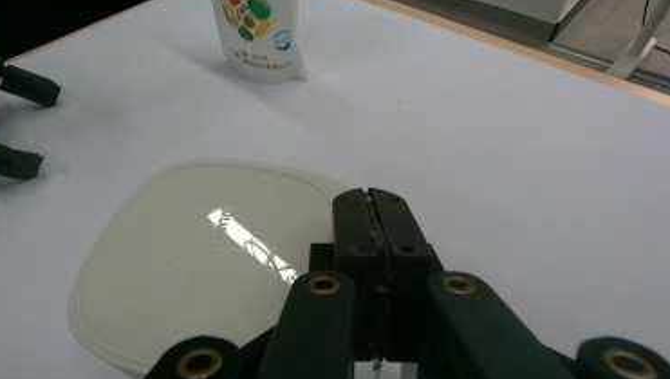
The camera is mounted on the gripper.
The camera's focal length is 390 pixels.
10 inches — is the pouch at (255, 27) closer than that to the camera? no
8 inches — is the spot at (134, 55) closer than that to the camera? no
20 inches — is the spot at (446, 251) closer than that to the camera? yes
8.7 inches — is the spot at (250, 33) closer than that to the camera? no
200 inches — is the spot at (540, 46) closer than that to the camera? yes
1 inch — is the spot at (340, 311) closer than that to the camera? no
